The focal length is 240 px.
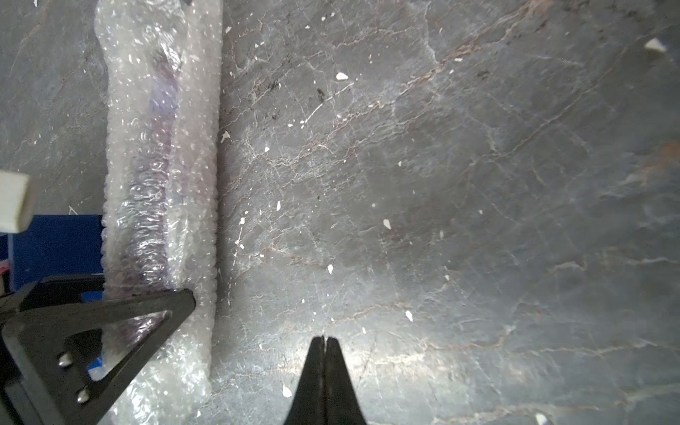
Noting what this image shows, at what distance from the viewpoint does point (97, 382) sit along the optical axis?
0.13m

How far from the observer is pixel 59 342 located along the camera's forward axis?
118mm

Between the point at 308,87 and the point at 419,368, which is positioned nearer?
the point at 419,368

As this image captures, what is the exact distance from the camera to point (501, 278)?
0.14 m

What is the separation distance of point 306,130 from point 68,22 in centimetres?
38.4

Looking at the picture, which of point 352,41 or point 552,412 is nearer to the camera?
point 552,412

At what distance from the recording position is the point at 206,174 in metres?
0.20

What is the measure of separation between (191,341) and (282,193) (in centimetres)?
12.3

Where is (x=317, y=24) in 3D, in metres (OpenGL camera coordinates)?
(-0.008, 0.133, -0.181)

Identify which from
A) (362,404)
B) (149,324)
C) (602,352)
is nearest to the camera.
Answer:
(362,404)

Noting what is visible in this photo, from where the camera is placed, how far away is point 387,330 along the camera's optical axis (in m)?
0.16

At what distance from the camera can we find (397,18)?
0.16 metres

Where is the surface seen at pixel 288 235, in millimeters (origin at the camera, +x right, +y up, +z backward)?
(-31, -17, -186)

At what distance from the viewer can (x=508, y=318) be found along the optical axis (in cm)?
13.5

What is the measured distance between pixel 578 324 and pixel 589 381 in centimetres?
2.7

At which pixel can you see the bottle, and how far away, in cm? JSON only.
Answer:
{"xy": [162, 147], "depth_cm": 18.4}

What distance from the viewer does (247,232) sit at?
199mm

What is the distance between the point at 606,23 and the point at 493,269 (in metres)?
0.13
